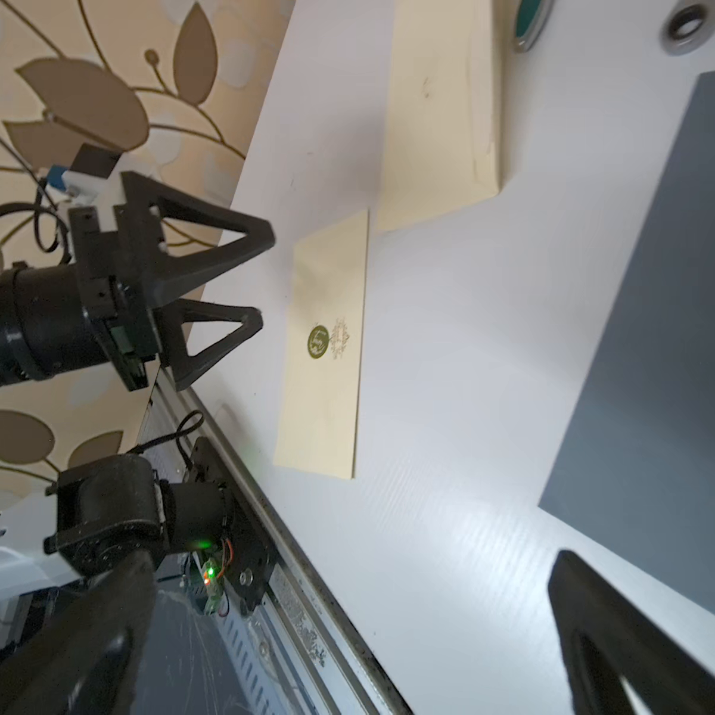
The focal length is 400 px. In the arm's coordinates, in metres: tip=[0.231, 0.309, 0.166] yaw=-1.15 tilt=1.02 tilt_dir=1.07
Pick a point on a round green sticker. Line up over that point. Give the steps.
Round green sticker: at (319, 336)
Where the gripper would land: (572, 525)
Gap right in the image: about -0.197 m
Gap up in the image: about 0.138 m
Image right, in the arm's axes = (cos(yaw), sin(yaw)) = (cos(-1.15), sin(-1.15)) = (0.408, -0.913)
Image up, in the arm's axes = (-sin(yaw), cos(yaw)) = (0.913, 0.408)
Move = gap right * image right + gap up * image up = -0.197 * (0.408, -0.913) + 0.138 * (0.913, 0.408) = (0.046, 0.236) m
Goal = tip + move = (0.231, 0.309) + (0.046, 0.236) = (0.277, 0.545) m
Distance to move = sqrt(0.046^2 + 0.236^2) = 0.240 m
Lined up before moving (within 0.02 m)? 0.240 >= 0.02, so no
